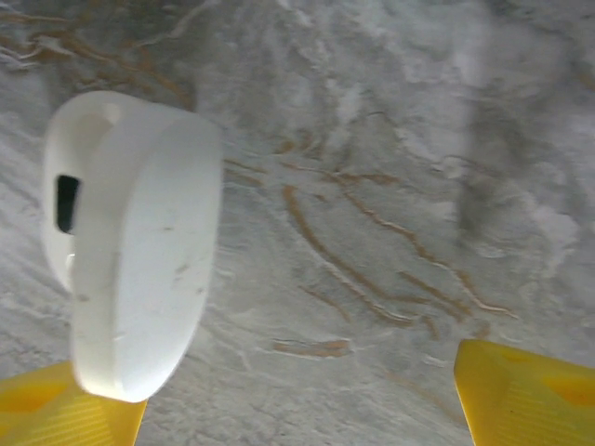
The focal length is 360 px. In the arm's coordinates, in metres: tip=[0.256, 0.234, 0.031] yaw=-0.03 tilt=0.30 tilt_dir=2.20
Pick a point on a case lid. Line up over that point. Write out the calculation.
Case lid: at (139, 251)
Where the gripper would land: (312, 329)
Error right in the image ≈ -0.020 m
Error up in the image ≈ 0.037 m
Image right, in the arm's axes = (cos(yaw), sin(yaw)) = (cos(-0.03), sin(-0.03)) = (1.000, -0.030)
Image up, in the arm's axes = (-sin(yaw), cos(yaw)) = (0.030, 1.000)
Move = error right * image right + error up * image up = -0.020 * (1.000, -0.030) + 0.037 * (0.030, 1.000) = (-0.019, 0.038) m
Target = tip + move = (0.256, 0.234) + (-0.019, 0.038) = (0.237, 0.272) m
Distance to move = sqrt((-0.019)^2 + 0.038^2) = 0.042 m
Lined up before moving (within 0.02 m)? 0.042 >= 0.02, so no
